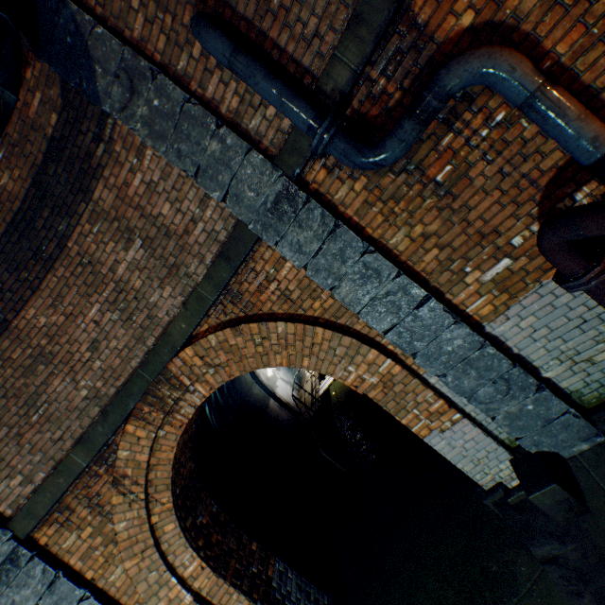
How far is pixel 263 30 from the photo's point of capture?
2.67 meters

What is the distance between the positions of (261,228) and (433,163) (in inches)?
69.5

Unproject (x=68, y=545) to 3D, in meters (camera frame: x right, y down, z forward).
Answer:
(-3.01, 3.13, 3.89)

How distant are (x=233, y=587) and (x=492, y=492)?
3.70m

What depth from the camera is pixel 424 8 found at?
223cm

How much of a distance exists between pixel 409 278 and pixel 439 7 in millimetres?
2094

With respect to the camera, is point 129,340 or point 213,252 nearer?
point 213,252

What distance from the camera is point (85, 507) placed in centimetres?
398

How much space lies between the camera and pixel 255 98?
9.70ft

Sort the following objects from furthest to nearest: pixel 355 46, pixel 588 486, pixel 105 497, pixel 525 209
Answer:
pixel 105 497 → pixel 588 486 → pixel 525 209 → pixel 355 46

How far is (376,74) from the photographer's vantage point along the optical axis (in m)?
2.54

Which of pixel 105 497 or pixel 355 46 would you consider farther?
pixel 105 497

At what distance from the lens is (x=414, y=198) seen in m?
2.89

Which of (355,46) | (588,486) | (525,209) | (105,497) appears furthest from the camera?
(105,497)

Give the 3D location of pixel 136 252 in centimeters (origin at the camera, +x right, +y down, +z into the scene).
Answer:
(-210, -63, 383)

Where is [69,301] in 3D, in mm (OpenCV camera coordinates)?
(-3087, -19, 4008)

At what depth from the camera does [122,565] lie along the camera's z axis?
396cm

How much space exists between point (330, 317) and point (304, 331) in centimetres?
35

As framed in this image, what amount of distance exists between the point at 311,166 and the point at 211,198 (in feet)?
4.01

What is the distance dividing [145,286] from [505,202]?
4.08m

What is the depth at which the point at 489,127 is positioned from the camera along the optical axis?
96.1 inches

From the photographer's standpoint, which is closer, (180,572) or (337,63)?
(337,63)

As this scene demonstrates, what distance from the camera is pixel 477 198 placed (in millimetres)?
2723
